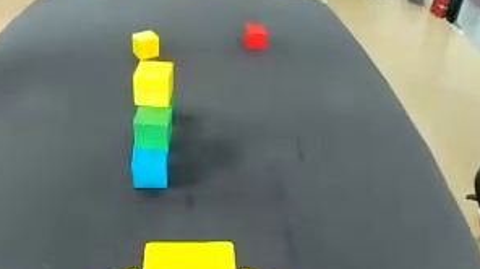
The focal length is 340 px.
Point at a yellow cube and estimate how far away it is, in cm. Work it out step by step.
Location: (153, 76)
Endpoints: (153, 60), (153, 106)
Span in pixels = 106 − 60 = 46 px
Physical span ≈ 4.1 cm
Distance = focal length × physical span / span in pixels = 340 × 4.1 / 46 = 30.3 cm
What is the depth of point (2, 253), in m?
0.242
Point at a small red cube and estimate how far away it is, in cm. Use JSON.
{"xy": [258, 39], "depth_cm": 50.6}
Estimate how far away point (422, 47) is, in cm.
251.9
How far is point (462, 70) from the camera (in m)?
2.306
